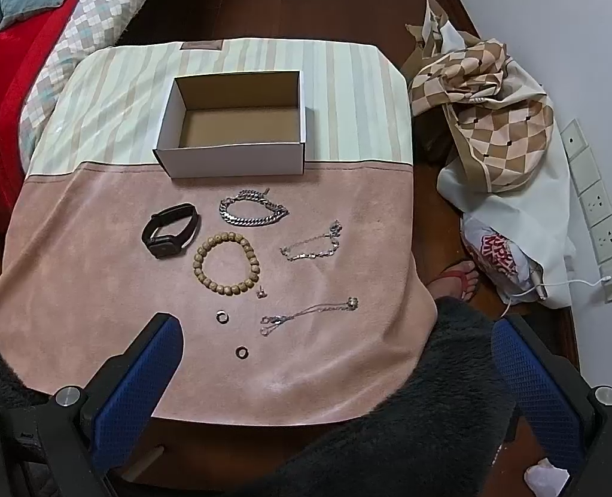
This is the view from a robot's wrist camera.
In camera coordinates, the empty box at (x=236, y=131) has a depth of 48.4 cm.
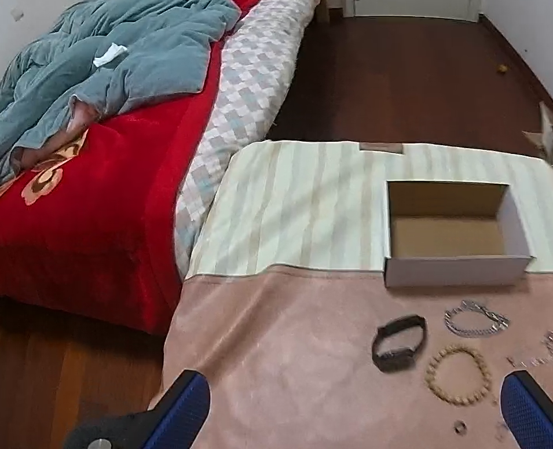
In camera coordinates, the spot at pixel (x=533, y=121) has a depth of 119.6 cm.
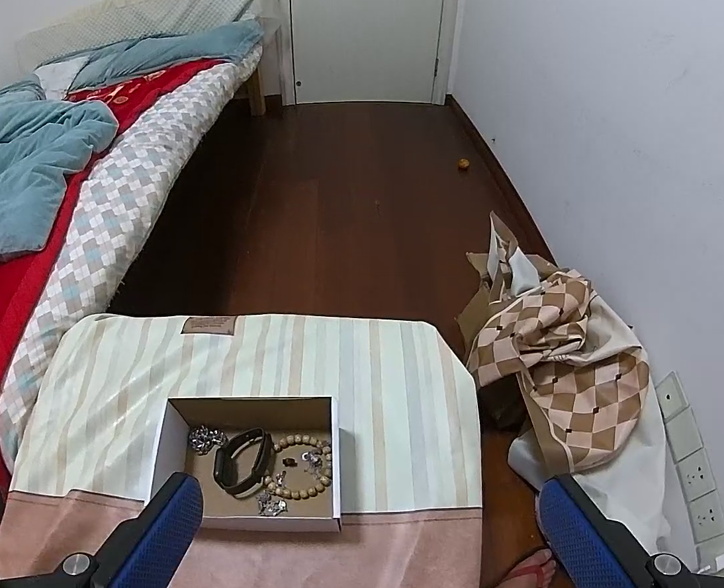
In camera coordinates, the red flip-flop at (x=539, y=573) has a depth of 59.1 cm.
